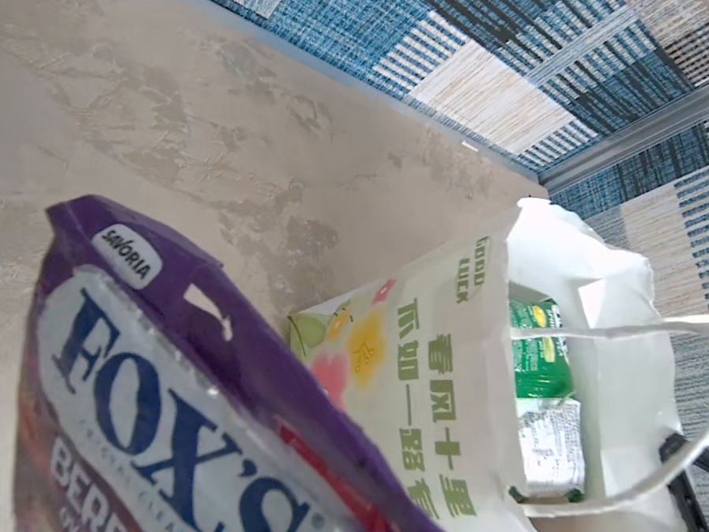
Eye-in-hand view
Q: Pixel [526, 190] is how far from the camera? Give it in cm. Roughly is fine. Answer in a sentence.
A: It's 84 cm away.
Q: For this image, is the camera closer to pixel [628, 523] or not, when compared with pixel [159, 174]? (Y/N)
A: Y.
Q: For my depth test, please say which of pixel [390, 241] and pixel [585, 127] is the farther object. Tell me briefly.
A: Looks like pixel [585, 127].
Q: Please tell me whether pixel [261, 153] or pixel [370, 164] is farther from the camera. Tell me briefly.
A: Pixel [370, 164].
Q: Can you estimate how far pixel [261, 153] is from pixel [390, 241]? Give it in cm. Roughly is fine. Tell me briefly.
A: 17 cm or so.
